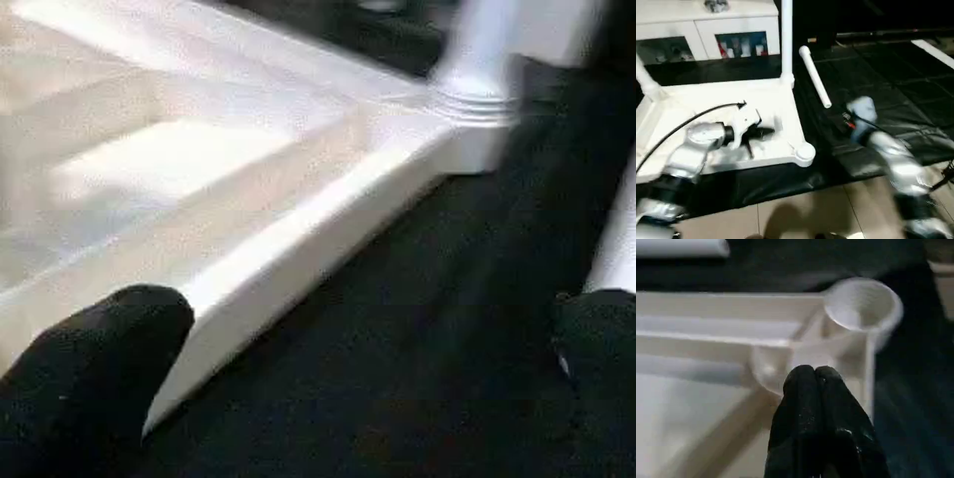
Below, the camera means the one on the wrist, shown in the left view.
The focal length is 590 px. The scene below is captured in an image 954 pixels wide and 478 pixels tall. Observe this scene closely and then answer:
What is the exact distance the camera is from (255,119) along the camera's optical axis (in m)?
0.43

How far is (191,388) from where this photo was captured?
0.819ft

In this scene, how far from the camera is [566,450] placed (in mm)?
249

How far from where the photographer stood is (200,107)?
43.5cm

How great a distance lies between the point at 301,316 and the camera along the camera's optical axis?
29.9 centimetres

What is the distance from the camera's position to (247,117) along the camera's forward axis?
430 mm

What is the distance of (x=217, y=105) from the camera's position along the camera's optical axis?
43.3 cm

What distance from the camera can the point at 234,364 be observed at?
10.51 inches

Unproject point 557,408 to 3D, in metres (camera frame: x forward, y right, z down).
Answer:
(0.267, 0.109, 0.078)

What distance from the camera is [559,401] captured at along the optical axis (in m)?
0.27
